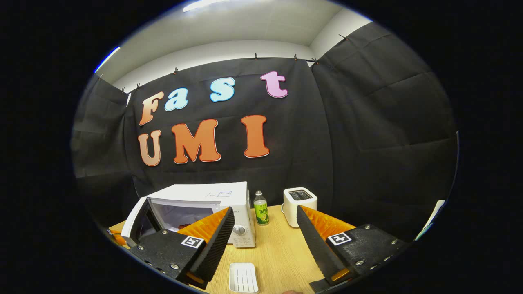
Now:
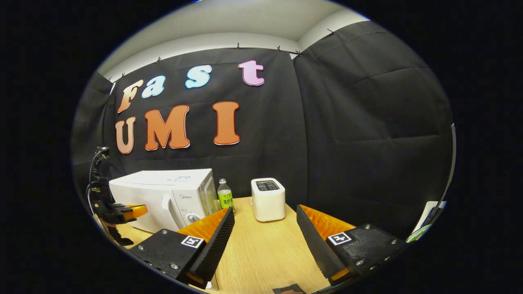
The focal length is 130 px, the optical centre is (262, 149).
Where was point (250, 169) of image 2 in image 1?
[281, 179]
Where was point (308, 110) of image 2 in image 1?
[331, 119]
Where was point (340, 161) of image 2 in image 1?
[363, 169]
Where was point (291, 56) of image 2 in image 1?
[309, 64]
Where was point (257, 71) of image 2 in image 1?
[279, 82]
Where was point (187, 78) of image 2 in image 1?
[211, 91]
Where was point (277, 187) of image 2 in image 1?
[309, 196]
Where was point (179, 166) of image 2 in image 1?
[211, 178]
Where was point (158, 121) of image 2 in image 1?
[186, 135]
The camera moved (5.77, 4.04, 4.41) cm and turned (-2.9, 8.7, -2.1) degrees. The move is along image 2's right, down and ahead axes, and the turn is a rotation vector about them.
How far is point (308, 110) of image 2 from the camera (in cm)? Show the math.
Same point in image 1: (331, 119)
Lens distortion: too large to triangulate
Estimated depth ≈ 87.4 cm
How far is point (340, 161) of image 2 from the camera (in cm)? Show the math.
Same point in image 1: (363, 169)
Lens distortion: too large to triangulate
Estimated depth ≈ 66.5 cm
